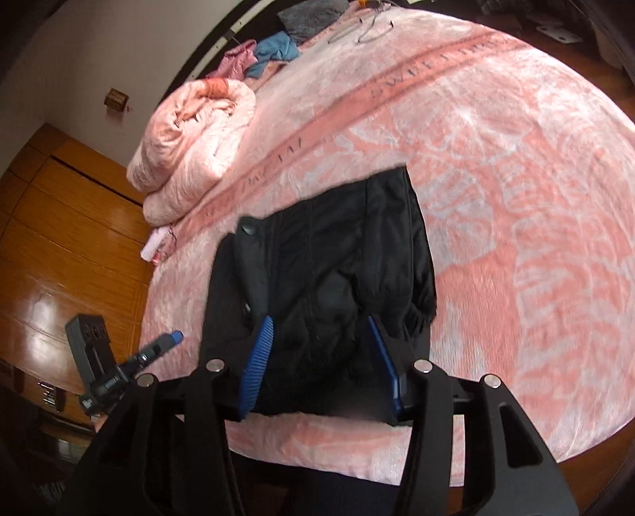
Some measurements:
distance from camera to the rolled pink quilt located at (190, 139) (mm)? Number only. 709
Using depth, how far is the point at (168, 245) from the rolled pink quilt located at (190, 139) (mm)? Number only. 510
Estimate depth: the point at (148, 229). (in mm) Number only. 2071
